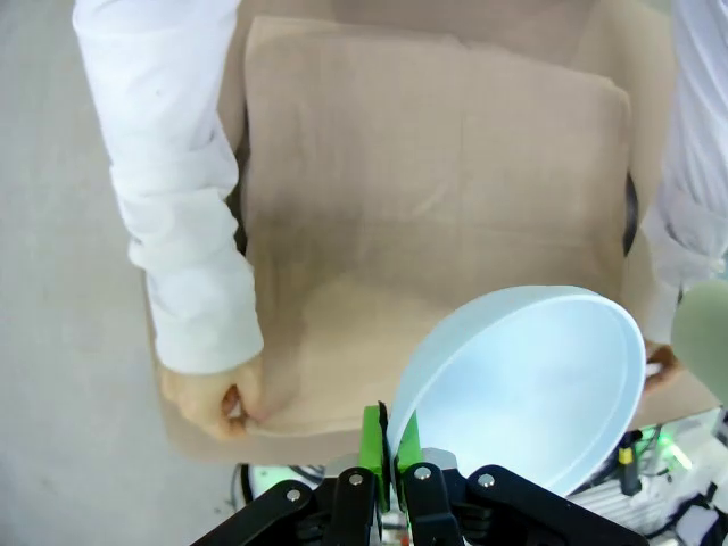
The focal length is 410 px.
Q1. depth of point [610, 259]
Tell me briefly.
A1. Around 18 inches.

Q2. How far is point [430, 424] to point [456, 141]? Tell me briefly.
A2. Best guess: 12 inches.

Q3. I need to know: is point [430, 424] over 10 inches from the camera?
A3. nope

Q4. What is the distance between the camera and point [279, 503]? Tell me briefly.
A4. 4 inches, roughly.

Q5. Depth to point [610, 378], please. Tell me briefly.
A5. Roughly 6 inches.

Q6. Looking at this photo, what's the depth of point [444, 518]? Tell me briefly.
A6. Approximately 3 inches.

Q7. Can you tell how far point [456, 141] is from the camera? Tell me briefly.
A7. About 15 inches.

